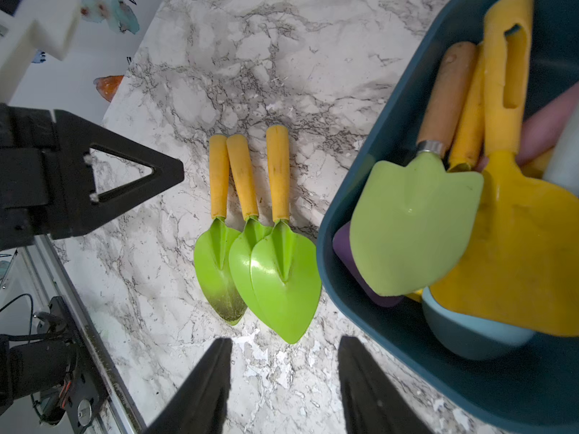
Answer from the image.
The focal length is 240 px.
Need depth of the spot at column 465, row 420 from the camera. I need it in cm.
18.6
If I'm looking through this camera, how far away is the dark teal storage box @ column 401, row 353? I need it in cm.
15.0
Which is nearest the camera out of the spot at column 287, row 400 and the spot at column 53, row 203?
spot at column 53, row 203
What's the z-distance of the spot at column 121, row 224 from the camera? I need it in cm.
37.5
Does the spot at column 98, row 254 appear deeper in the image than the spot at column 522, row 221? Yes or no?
yes
